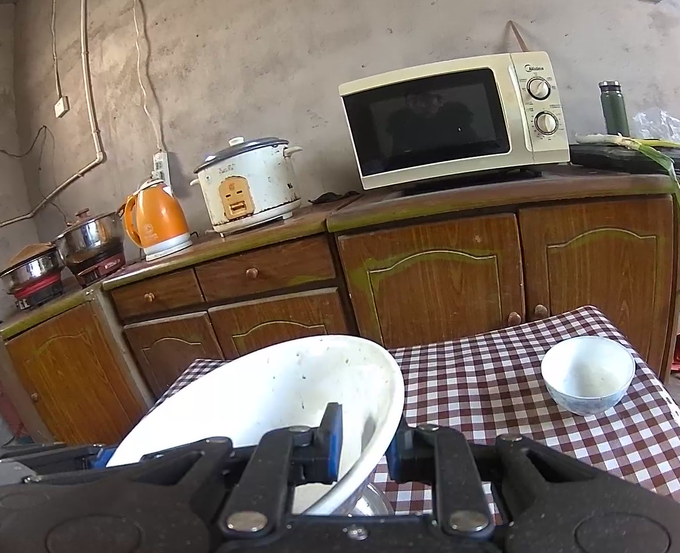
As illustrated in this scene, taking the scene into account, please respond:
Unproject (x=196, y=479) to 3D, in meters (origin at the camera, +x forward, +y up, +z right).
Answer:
(0.063, -0.039, -0.029)

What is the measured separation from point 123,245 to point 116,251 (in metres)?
0.061

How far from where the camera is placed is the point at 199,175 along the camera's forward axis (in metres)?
0.968

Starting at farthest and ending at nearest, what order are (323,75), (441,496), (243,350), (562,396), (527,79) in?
(323,75) > (243,350) > (527,79) > (562,396) > (441,496)

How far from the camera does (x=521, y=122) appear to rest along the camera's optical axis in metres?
0.653

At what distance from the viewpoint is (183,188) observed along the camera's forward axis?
138.7 cm

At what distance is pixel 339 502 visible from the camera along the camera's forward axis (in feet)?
0.269

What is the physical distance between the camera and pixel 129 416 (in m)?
1.078

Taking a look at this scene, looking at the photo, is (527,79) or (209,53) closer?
(527,79)

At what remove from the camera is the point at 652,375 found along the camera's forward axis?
1.263 feet

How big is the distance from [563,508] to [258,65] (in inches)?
55.17

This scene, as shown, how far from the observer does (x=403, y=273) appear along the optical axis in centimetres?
75.9

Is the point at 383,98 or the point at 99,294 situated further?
the point at 99,294

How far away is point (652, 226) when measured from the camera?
0.568 metres

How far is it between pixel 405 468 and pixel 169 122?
1562 mm

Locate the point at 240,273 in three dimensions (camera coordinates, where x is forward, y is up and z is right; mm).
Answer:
(876, 10, -235)

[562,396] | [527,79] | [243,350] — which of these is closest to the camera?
[562,396]

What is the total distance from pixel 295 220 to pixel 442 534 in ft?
2.793

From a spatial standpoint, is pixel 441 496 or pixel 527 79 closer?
pixel 441 496

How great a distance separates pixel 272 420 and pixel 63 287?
153.4 cm

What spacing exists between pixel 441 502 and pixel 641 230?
0.798 metres

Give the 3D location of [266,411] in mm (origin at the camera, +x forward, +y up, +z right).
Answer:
(185, -69, -39)

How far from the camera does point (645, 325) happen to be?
62.7cm
